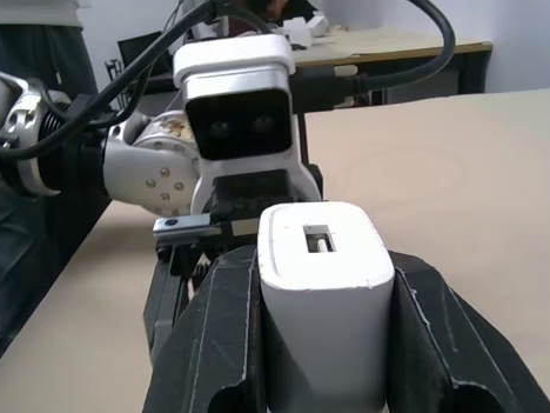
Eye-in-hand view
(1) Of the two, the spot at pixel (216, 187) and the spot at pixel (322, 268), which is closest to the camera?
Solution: The spot at pixel (322, 268)
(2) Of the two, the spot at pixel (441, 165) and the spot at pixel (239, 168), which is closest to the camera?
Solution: The spot at pixel (239, 168)
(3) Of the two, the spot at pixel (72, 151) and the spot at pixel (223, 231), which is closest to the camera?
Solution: The spot at pixel (223, 231)
